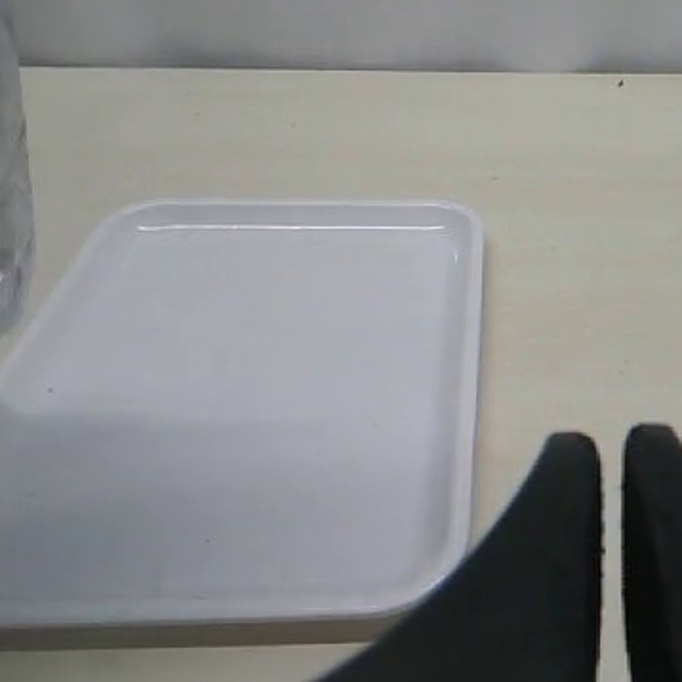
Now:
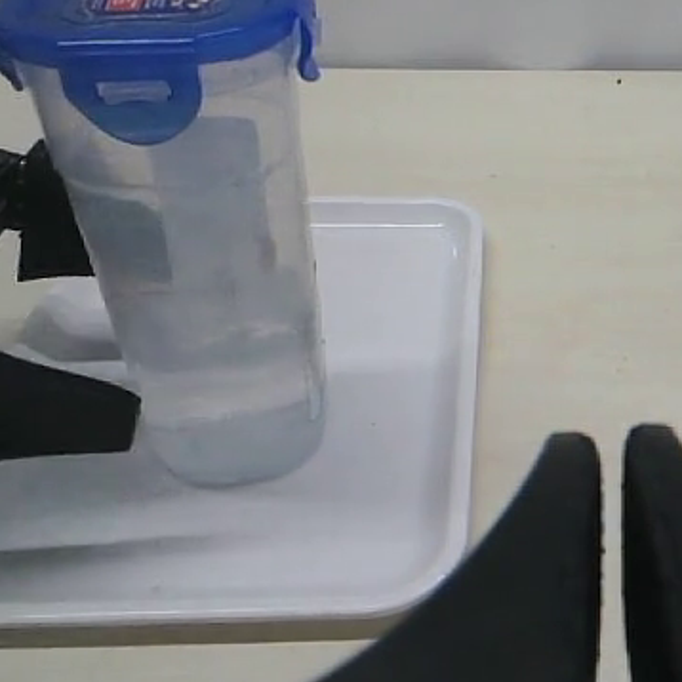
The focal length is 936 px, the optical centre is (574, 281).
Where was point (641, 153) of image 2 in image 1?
[642, 155]
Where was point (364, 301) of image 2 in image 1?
[366, 303]
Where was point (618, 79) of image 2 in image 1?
[620, 81]
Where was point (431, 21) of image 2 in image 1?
[433, 24]
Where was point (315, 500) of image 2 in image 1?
[317, 500]
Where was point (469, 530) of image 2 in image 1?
[470, 530]
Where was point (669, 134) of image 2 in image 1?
[671, 136]
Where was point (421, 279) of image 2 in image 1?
[423, 280]
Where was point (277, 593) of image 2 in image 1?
[279, 593]
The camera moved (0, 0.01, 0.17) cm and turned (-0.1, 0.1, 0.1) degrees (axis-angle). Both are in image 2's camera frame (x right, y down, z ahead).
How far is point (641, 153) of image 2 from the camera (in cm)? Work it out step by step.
Same point in image 1: (642, 155)
Lens distortion: small
Corrected for the turn = (642, 155) rotated by (0.1, -0.1, -0.1) degrees = (640, 153)
Disparity in x = 640 - 641 = -1 px, too small to triangulate
Depth by eye: about 62.4 cm
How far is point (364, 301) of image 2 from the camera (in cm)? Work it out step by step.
Same point in image 1: (366, 303)
Lens distortion: small
Corrected for the turn = (366, 303) rotated by (0.1, -0.1, -0.1) degrees = (364, 302)
Disparity in y = 302 - 301 = 1 px, too small to triangulate
Depth by eye: about 46.8 cm
